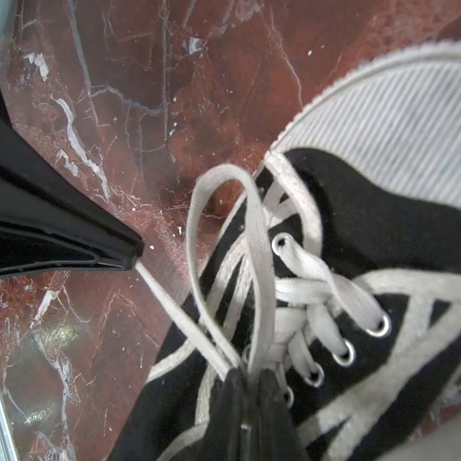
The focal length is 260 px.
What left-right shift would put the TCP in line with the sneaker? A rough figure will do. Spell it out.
Right: four centimetres.

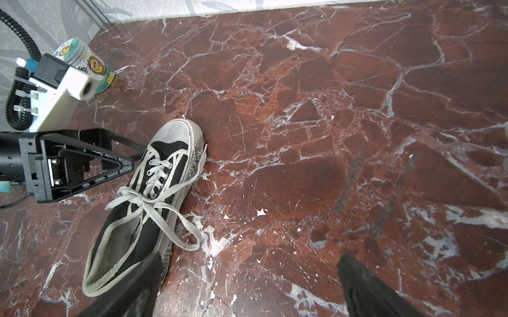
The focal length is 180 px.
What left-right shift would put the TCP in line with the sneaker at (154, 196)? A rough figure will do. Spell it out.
Left: thirteen centimetres.

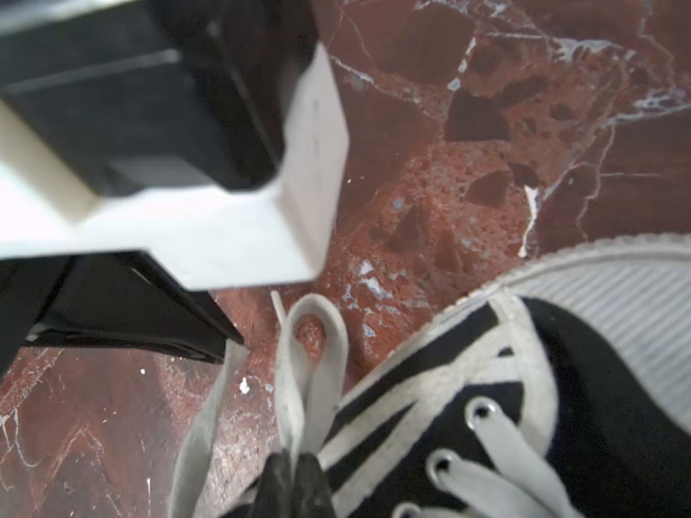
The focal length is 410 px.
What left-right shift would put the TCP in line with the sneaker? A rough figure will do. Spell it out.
Right: eight centimetres.

